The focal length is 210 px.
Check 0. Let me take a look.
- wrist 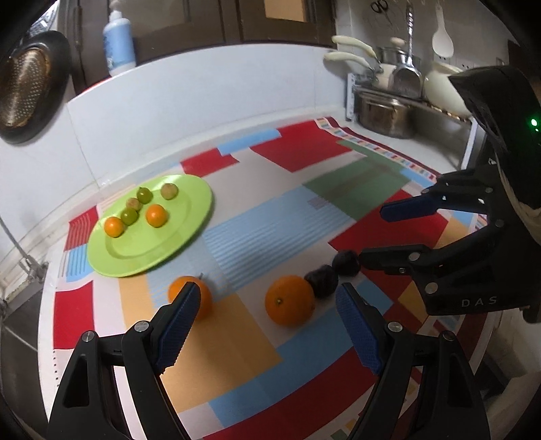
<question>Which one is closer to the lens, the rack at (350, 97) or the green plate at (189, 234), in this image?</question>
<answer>The green plate</answer>
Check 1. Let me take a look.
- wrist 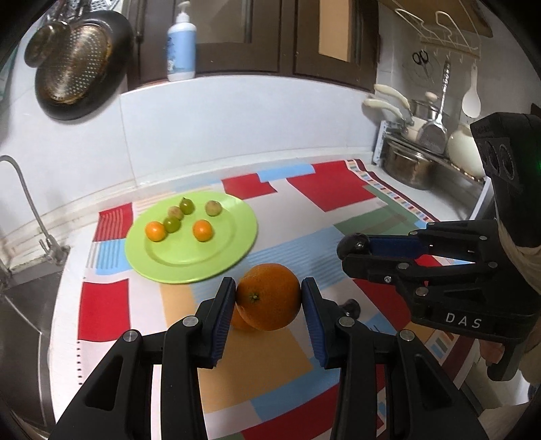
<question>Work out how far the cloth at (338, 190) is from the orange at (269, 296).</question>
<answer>410 mm</answer>
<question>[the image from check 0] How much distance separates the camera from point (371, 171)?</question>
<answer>331 mm</answer>
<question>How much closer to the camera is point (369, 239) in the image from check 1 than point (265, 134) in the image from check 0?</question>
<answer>300 mm</answer>
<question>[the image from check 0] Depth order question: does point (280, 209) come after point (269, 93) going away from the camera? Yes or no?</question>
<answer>No</answer>
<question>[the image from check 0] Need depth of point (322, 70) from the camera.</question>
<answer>440 mm</answer>
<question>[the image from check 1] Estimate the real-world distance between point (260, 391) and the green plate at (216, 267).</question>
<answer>155 mm</answer>
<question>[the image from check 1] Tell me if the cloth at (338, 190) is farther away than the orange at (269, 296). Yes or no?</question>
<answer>Yes</answer>
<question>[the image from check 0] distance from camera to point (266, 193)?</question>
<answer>302 mm</answer>
